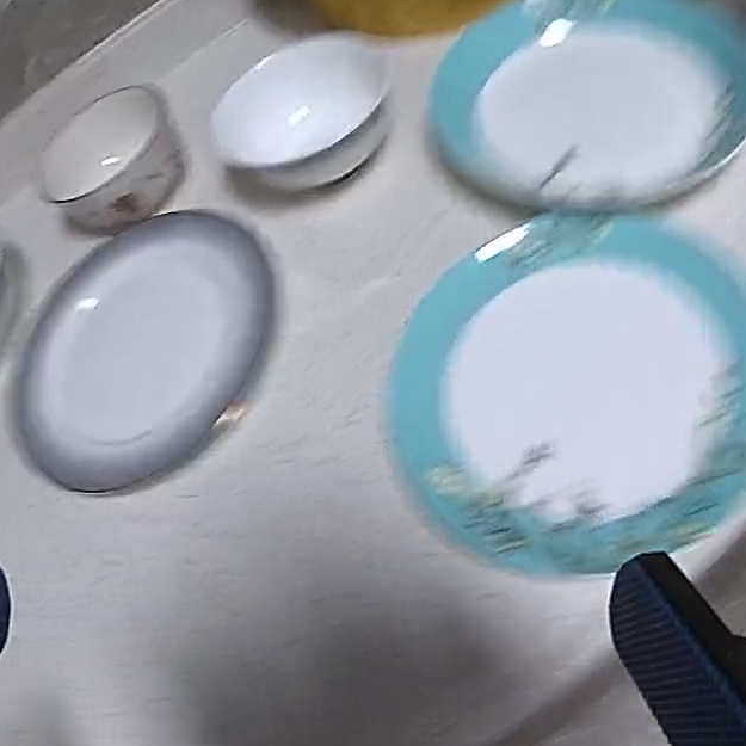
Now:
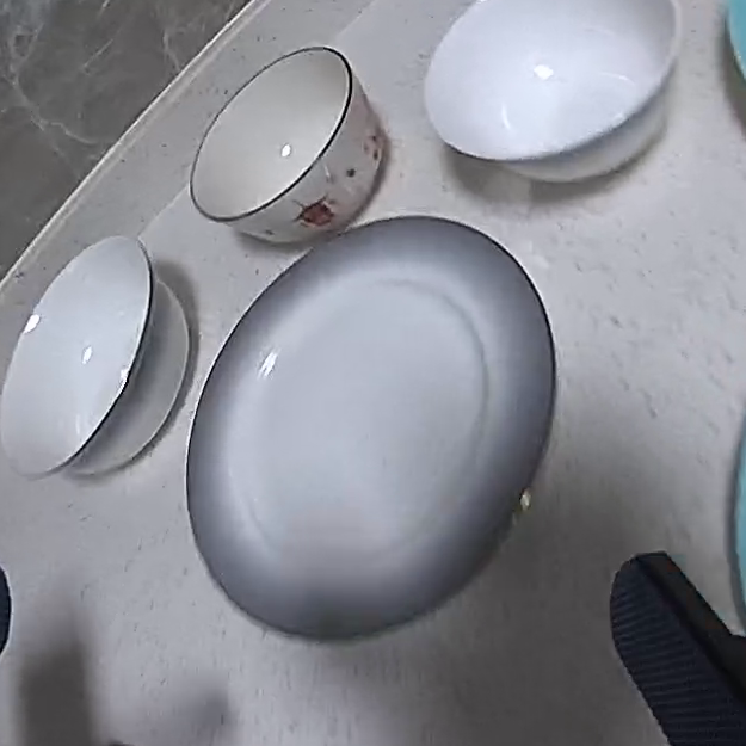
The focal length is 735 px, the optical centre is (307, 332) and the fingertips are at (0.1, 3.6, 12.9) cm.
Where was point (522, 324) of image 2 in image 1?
[257, 284]
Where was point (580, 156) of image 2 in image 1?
[308, 171]
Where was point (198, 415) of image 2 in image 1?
[22, 352]
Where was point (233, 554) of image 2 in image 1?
[40, 442]
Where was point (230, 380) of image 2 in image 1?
[48, 325]
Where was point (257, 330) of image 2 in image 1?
[71, 289]
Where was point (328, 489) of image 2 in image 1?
[112, 396]
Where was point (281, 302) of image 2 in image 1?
[91, 269]
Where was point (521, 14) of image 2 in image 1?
[287, 74]
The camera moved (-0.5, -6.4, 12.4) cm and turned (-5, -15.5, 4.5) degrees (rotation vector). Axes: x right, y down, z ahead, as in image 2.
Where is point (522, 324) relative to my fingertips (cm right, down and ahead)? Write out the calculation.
In image 1: (257, 284)
Lens distortion: small
With the camera's turn undone = (257, 284) rotated by (5, 15.5, -4.5) degrees = (452, 213)
Parallax in y = 213 - 324 = -111 px
Pixels from centre = 213 - 332 = -119 px
Depth = (focal length * move down - pixels from centre * move ahead) / parallax = (735 * (-6.4) - (-119) * 12.4) / (-111) = (-4704 - (-1475.6)) / (-111) = -3228.4 / (-111) = 29.1 cm
Right of the camera ~ 8.7 cm
Down from the camera ~ -0.3 cm
Offset = (right, down, depth) - fingertips = (8.7, -0.3, 29.1) - (0.1, 3.6, 12.9) = (8.6, -3.9, 16.2) cm
Between the fingers? no
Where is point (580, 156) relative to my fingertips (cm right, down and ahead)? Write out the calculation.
In image 1: (308, 171)
Lens distortion: too large to triangulate
Depth by eye ~ 25.3 cm
Right of the camera ~ 10.1 cm
Down from the camera ~ -6.5 cm
Offset = (right, down, depth) - fingertips = (10.1, -6.5, 25.3) - (0.1, 3.6, 12.9) = (10.0, -10.1, 12.4) cm
Between the fingers? no
